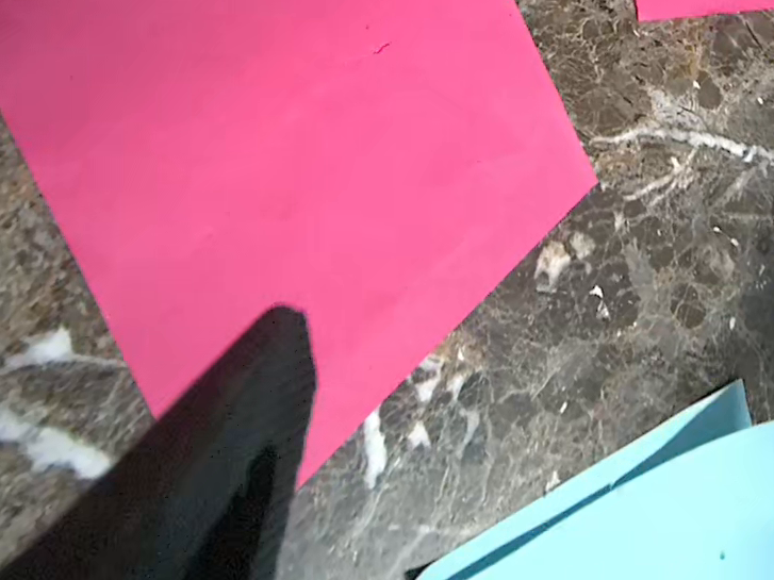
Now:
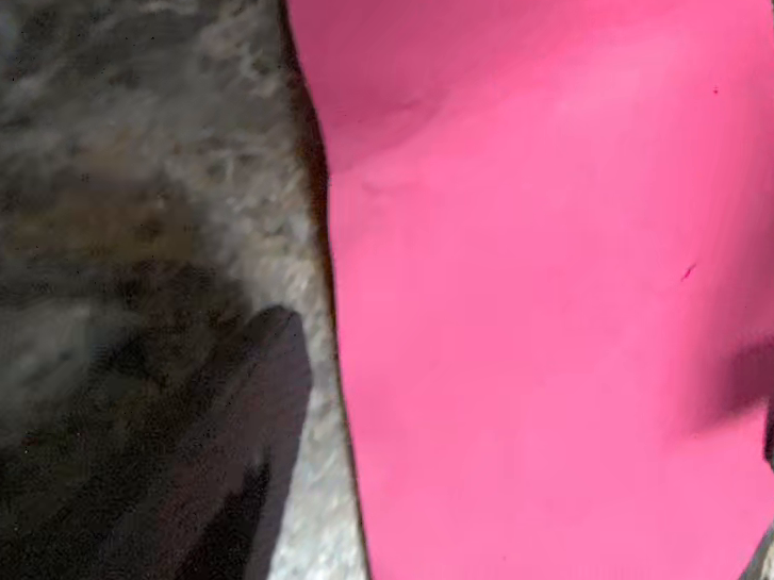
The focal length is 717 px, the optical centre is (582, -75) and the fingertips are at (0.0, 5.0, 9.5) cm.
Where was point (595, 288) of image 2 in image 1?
[261, 58]
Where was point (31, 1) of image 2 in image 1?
out of view
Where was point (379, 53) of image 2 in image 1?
out of view
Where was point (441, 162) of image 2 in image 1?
out of view
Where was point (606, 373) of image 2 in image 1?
[296, 118]
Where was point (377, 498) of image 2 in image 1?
[57, 192]
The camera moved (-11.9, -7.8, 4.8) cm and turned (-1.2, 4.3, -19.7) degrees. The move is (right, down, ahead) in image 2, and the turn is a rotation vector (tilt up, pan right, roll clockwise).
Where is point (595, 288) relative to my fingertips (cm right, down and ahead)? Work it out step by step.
Match in image 1: (261, 58)
Lens distortion: small
Without the rotation = (261, 58) rotated by (1.2, -4.3, 19.7) degrees = (171, -82)
Shift in x = 171 − 595 = -424 px
Pixels from centre = 171 − 582 = -411 px
Depth = (focal length × move right − pixels from centre × move ahead) ÷ shift = (717 × (-11.9) − (-411) × 4.8) ÷ (-424) = (-8532.3 − (-1972.8)) ÷ (-424) = -6559.5 ÷ (-424) = 15.5 cm
Right of the camera ≈ 0.3 cm
Down from the camera ≈ 7.4 cm
From the fingertips = (right, down, depth) − fingertips = (0.3, 7.4, 15.5) − (0.0, 5.0, 9.5) = (0.3, 2.4, 6.0) cm
Between the fingers? no
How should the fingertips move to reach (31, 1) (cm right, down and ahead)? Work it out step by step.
Match in image 1: out of view, so can't triangulate
Depth ≈ 8.3 cm
Right of the camera = (x − centre x) × depth ÷ focal length = (31 − 582) × 8.3 ÷ 717 = -6.4 cm
Down from the camera = (y − centre y) × depth ÷ focal length = (1 − (-75)) × 8.3 ÷ 717 = 0.9 cm
From the fingertips = (right, down, depth) − fingertips = (-6.4, 0.9, 8.3) − (0.0, 5.0, 9.5) = (-6.4, -4.1, -1.2) cm
Between the fingers? no
